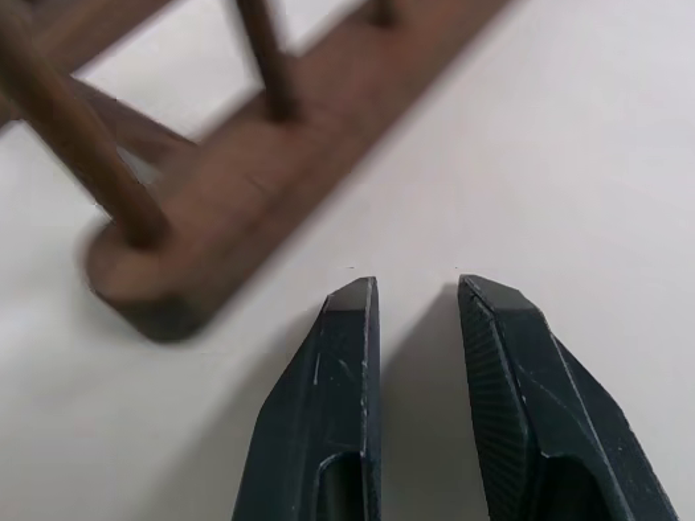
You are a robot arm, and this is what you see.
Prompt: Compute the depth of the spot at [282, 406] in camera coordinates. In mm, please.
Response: 66

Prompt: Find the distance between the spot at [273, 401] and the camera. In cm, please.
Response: 6.8

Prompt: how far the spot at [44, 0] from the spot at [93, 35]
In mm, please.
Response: 17

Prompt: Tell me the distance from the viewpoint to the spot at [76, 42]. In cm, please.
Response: 15.7

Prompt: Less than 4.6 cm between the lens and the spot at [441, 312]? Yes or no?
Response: No.

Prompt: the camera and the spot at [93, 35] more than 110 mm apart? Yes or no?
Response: Yes.

